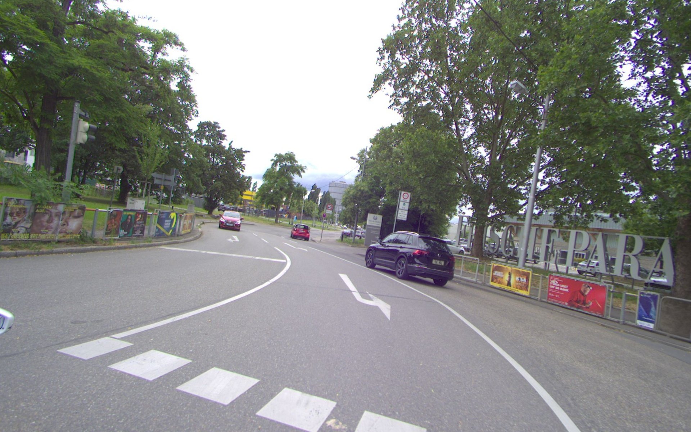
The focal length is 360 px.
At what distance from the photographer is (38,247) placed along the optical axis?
818 cm

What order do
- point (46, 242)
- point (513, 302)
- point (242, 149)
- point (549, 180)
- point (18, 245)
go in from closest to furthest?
1. point (18, 245)
2. point (46, 242)
3. point (513, 302)
4. point (549, 180)
5. point (242, 149)

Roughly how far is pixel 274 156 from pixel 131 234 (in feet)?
180

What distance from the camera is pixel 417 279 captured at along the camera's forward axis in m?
13.7

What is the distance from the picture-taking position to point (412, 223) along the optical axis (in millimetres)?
42520

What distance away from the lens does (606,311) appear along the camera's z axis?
1032 centimetres

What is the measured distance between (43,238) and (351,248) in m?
25.1

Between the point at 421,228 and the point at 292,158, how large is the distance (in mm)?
30947

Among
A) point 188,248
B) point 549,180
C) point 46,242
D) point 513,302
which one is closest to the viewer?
point 46,242

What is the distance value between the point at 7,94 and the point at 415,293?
1656cm

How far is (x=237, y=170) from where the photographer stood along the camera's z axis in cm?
4845

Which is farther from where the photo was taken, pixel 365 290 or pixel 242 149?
pixel 242 149

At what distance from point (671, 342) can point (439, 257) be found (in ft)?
19.5

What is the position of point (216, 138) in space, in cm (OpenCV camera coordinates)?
(-1850, -1190, 5030)

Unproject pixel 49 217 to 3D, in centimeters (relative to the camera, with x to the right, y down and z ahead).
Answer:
(-703, -19, 839)

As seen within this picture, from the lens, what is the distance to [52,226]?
8.52 meters

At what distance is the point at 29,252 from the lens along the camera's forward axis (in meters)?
7.66

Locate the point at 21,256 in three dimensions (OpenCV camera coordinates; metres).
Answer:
(-6.86, 0.61, 7.47)

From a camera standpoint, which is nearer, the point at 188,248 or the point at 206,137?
the point at 188,248

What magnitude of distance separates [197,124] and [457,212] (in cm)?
3608

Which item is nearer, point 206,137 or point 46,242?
point 46,242

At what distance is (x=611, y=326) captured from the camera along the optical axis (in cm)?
966

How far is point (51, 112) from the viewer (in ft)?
42.4
